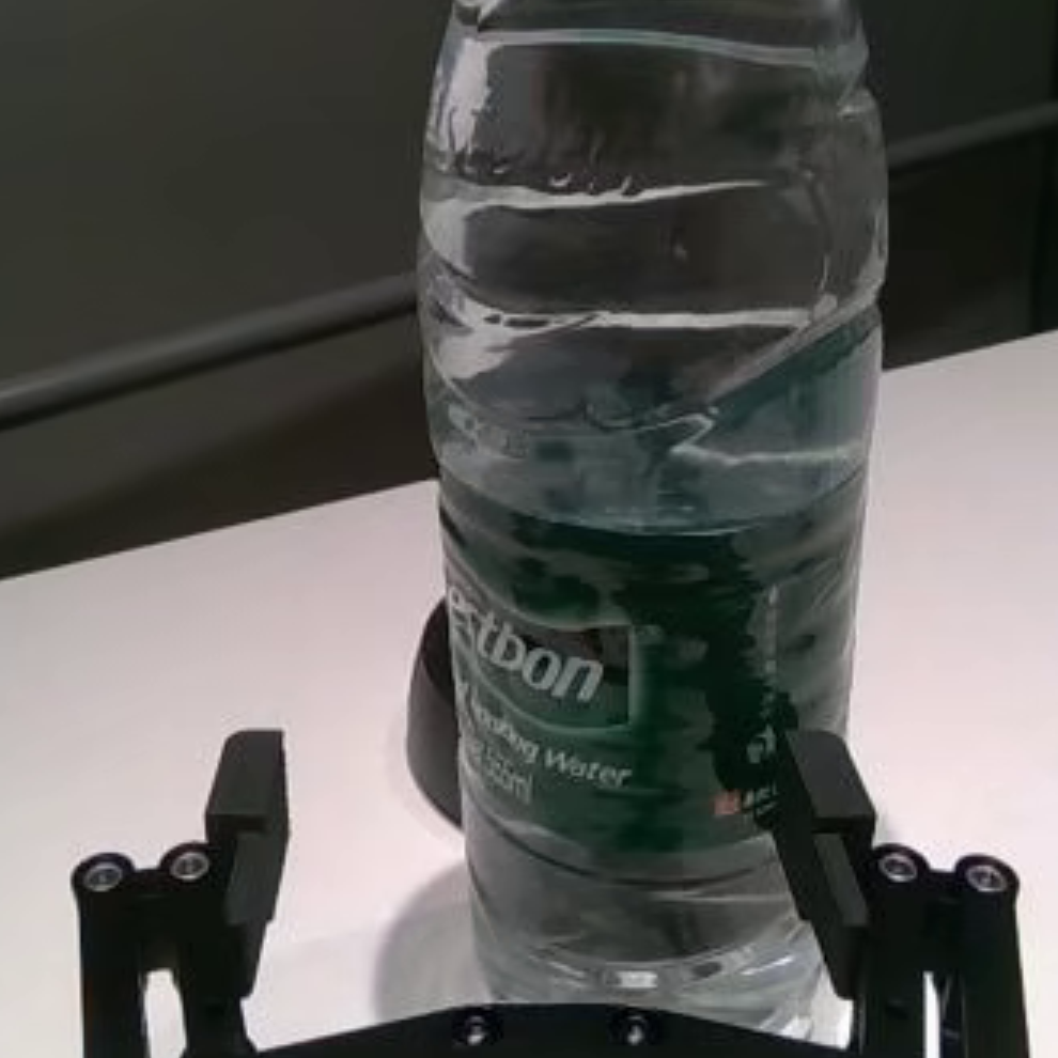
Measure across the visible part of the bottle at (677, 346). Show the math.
Actual size ≈ 5.9 cm
Endpoints: (428, 346), (880, 346)
Apparent size = 880 − 428 = 452 px
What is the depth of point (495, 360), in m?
0.156
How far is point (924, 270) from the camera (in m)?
1.251
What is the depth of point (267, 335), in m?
0.728
